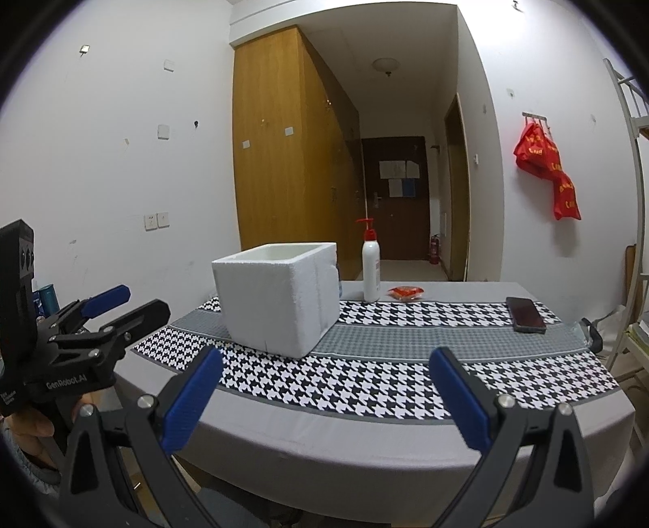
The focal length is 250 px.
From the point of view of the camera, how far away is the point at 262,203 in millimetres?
1717

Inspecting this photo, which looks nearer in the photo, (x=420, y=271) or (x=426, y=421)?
(x=426, y=421)

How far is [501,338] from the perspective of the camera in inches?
14.37

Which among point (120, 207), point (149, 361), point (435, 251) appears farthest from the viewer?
point (435, 251)

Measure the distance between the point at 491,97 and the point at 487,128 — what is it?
24.8cm

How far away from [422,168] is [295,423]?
4.062 meters

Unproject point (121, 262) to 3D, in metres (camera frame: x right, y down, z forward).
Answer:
(-0.990, -0.069, 0.909)

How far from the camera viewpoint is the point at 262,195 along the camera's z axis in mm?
1698

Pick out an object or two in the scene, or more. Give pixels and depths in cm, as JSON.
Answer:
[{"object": "houndstooth tablecloth", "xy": [365, 386], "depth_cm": 31.5}, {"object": "dark phone", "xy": [524, 314], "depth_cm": 40.4}, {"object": "white pump bottle", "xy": [371, 270], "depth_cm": 57.2}, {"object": "white foam box", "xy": [280, 297], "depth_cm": 36.3}, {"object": "small red packet", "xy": [406, 293], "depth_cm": 57.7}]

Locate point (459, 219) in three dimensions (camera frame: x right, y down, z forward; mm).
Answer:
(1575, -669, 2558)

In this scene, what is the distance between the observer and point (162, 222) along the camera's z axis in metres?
1.147

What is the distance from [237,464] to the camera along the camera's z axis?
0.238m

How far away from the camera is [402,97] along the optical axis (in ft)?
9.277

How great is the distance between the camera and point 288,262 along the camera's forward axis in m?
0.347

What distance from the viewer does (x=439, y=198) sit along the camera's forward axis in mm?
3500

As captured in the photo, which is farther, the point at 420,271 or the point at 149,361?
the point at 420,271

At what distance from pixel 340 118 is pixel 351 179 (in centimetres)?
80.1

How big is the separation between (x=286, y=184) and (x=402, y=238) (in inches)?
109.26
